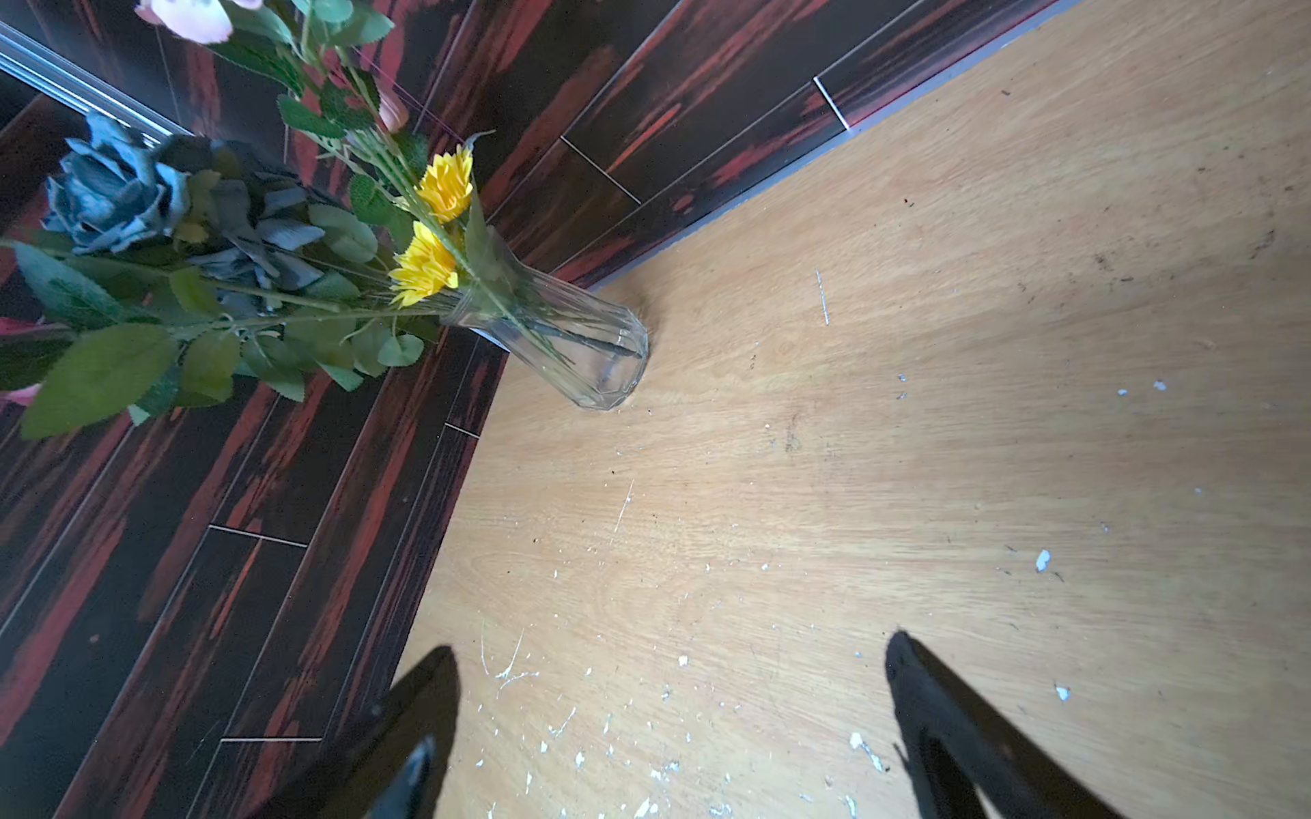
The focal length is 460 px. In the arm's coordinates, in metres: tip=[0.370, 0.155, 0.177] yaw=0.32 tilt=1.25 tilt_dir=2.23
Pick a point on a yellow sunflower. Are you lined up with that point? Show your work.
Yellow sunflower: at (425, 271)
Where the gripper would land, going straight down: (952, 723)
Offset right in the image ≈ -0.225 m
Offset up in the image ≈ 0.281 m
Image right, in the arm's axes = (cos(yaw), sin(yaw)) = (cos(0.32), sin(0.32)) = (0.949, 0.315)
Image up, in the arm's axes = (-sin(yaw), cos(yaw)) = (-0.315, 0.949)
Move = offset right · image right + offset up · image up = -0.225 · (0.949, 0.315) + 0.281 · (-0.315, 0.949) = (-0.302, 0.196) m
New position = tip + move = (0.370, 0.155) + (-0.302, 0.196) = (0.068, 0.351) m
Distance to move = √((-0.302)² + 0.196²) = 0.360 m
Lined up (within 0.02 m)? 0.360 ≥ 0.02, so no
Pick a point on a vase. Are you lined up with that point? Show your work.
Vase: at (575, 336)
Where the gripper would land, going straight down: (952, 723)
Offset right in the image ≈ -0.204 m
Offset up in the image ≈ 0.291 m
Image right, in the arm's axes = (cos(yaw), sin(yaw)) = (cos(0.32), sin(0.32)) = (0.949, 0.315)
Image up, in the arm's axes = (-sin(yaw), cos(yaw)) = (-0.315, 0.949)
Move = offset right · image right + offset up · image up = -0.204 · (0.949, 0.315) + 0.291 · (-0.315, 0.949) = (-0.285, 0.212) m
New position = tip + move = (0.370, 0.155) + (-0.285, 0.212) = (0.085, 0.367) m
Distance to move = √((-0.285)² + 0.212²) = 0.355 m
Lined up (within 0.02 m)? 0.355 ≥ 0.02, so no
